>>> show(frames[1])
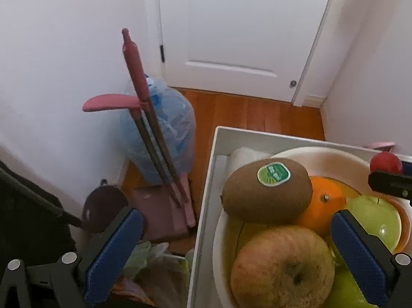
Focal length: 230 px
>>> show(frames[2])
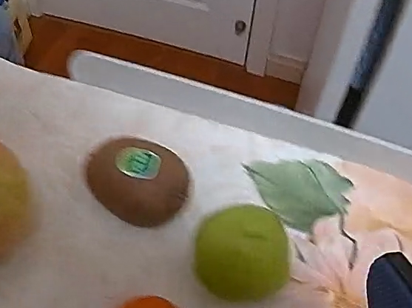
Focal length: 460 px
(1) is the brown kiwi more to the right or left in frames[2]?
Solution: left
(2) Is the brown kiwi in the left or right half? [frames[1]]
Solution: right
